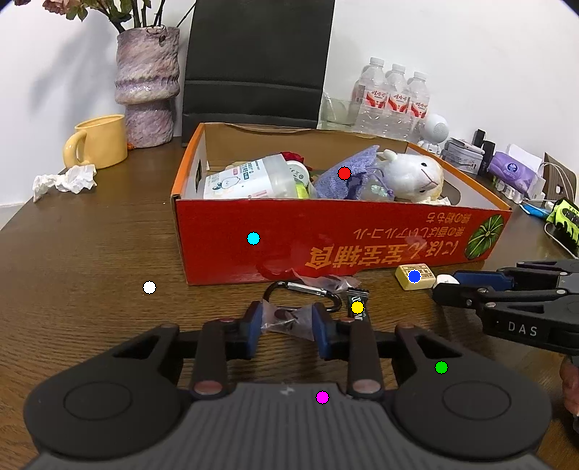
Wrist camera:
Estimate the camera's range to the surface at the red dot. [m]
0.260 metres
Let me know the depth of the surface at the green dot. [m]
0.061 metres
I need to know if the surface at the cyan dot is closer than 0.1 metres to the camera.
no
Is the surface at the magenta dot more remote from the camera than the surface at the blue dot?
no
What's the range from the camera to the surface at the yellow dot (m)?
0.180 metres
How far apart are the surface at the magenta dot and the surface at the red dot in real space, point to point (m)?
0.234 metres
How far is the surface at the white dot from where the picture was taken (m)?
0.182 metres
